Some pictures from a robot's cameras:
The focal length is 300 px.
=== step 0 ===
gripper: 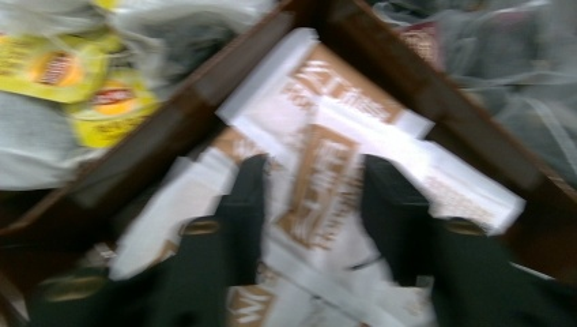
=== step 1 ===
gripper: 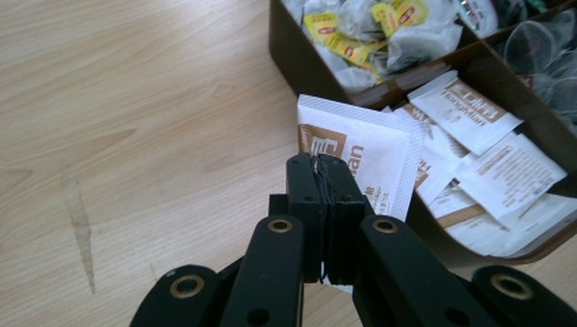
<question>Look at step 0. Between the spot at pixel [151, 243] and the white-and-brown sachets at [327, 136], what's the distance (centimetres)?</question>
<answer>Around 7.4cm.</answer>
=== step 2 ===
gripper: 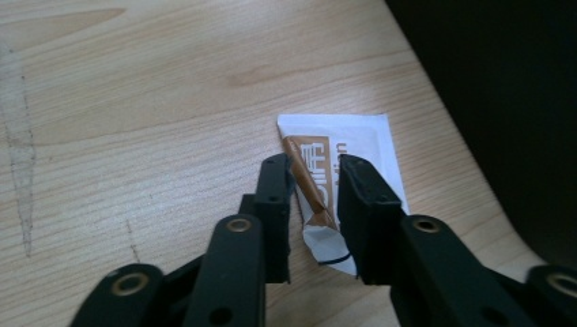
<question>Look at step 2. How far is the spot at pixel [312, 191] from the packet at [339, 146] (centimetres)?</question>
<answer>Around 3.6cm.</answer>
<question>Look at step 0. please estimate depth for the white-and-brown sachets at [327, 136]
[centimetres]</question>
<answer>Around 11.0cm.</answer>
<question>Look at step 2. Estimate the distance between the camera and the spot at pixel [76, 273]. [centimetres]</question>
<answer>Around 10.8cm.</answer>
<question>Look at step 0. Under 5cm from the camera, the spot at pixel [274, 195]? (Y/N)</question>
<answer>N.</answer>
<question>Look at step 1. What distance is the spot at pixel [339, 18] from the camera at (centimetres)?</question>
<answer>Around 22.0cm.</answer>
